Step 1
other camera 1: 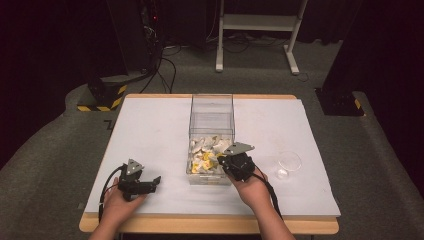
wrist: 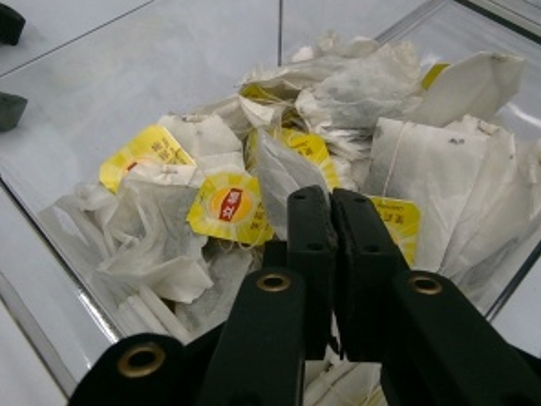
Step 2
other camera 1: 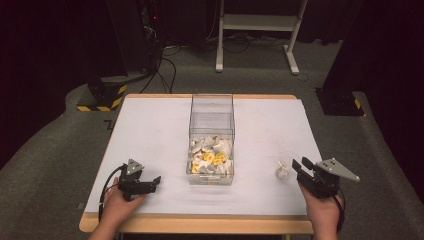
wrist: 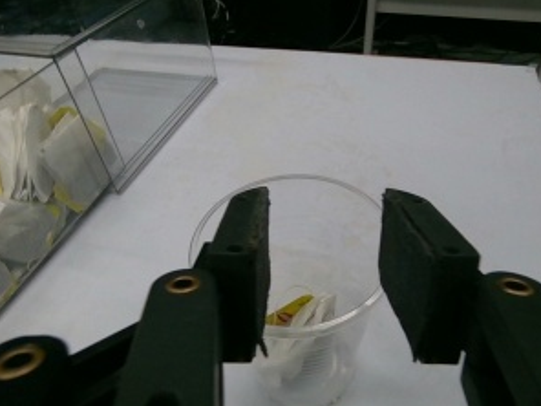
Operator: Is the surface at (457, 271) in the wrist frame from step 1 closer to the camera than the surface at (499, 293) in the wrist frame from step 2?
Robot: no
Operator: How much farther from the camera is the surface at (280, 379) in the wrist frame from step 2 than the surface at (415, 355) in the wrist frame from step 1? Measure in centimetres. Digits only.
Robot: 9.9
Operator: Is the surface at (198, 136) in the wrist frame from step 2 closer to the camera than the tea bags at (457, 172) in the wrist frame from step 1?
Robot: no
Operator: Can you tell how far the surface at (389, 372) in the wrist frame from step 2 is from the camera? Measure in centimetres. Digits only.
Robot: 19.3
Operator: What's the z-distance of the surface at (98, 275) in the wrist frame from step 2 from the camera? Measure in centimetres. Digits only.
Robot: 25.6
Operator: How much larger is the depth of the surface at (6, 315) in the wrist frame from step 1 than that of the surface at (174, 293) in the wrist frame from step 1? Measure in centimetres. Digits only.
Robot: 5.5
